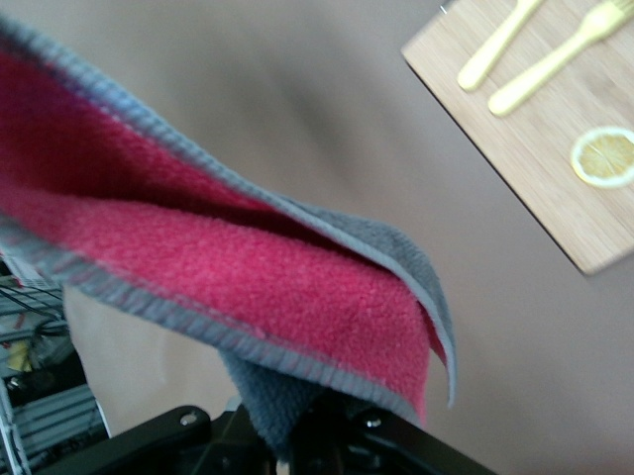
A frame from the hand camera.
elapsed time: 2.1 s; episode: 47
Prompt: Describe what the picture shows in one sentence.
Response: A pink and grey cloth is held up by a black gripper above a plain table, with a wooden board holding two pale yellow utensils and a lemon slice at the upper right and some wire shelving at the lower left.

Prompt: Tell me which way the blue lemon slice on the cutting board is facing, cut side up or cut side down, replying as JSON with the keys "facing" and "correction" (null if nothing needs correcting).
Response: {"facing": "cut side up", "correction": "The lemon slice is yellow, not blue."}

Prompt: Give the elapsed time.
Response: 2.1 s

Prompt: If I drew a straight line from the spot at (x=120, y=386) to the cloth at (x=249, y=257), how long would it be, in cm?
Response: Around 80.3 cm, point to point.

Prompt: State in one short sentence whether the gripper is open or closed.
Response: The gripper is closed on the cloth.

